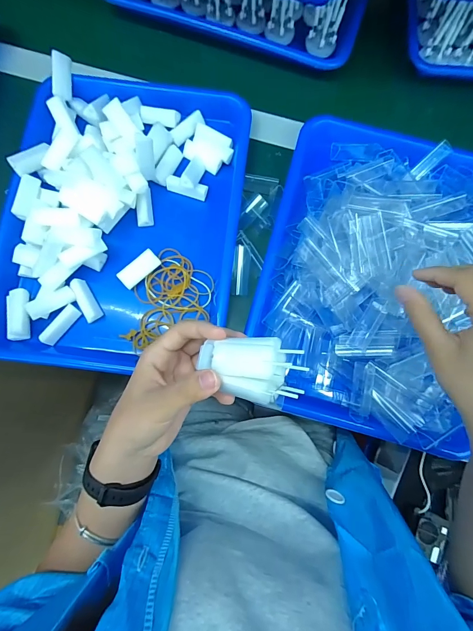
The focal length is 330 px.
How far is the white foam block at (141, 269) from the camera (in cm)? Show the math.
Edges: (122, 283), (155, 255)
True size ≈ 4.7 cm
Size in the image = √((155 - 122)² + (283 - 255)²) = 43 px
Depth = focal length × true size / size in the image = 330 × 4.7 / 43 = 36.1 cm
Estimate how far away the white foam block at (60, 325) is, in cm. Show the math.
Edges: (76, 307), (43, 344)
True size ≈ 5.1 cm
Size in the image = √((76 - 43)² + (344 - 307)²) = 50 px
Depth = focal length × true size / size in the image = 330 × 5.1 / 50 = 33.7 cm
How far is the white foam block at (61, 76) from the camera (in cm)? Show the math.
Edges: (61, 52), (62, 100)
True size ≈ 5.4 cm
Size in the image = √((62 - 61)² + (100 - 52)²) = 48 px
Depth = focal length × true size / size in the image = 330 × 5.4 / 48 = 37.1 cm
